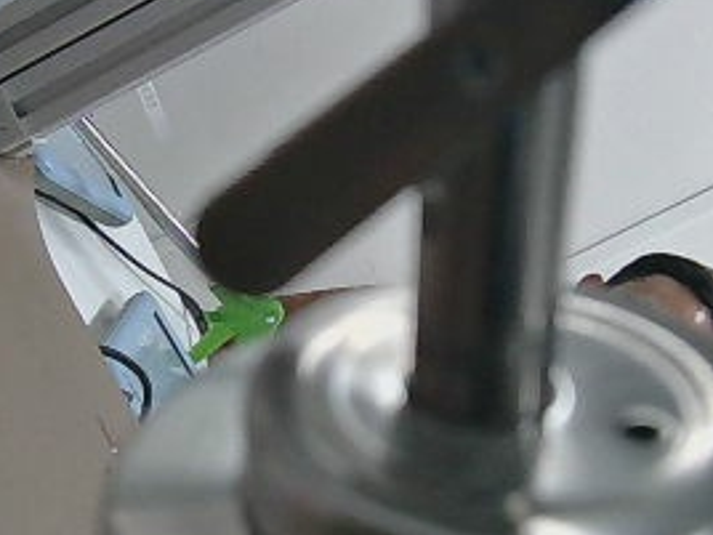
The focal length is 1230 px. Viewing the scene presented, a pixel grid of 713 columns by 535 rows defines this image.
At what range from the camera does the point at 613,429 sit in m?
0.147

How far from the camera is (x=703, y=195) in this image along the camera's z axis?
2.498 m

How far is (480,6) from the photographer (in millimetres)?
126

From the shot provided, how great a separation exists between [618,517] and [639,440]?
0.015m

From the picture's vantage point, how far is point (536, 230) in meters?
0.139

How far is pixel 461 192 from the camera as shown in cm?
13.7

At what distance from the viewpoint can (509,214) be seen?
0.137 m

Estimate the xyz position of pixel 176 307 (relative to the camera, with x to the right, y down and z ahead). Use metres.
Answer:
(-0.177, 0.039, 1.206)

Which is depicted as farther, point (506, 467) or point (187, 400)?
point (187, 400)

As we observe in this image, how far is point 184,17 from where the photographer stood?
1.916 feet

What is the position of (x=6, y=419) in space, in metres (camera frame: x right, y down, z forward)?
(-0.139, 0.060, 0.484)

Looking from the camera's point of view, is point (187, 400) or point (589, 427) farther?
point (187, 400)

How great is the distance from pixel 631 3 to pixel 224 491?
73 millimetres

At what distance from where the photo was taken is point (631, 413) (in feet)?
0.490

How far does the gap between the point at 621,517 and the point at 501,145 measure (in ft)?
0.139

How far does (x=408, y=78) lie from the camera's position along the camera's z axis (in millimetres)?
128

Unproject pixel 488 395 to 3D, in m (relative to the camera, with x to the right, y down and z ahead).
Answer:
(0.015, 0.015, 0.144)

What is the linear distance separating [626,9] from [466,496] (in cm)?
5.4
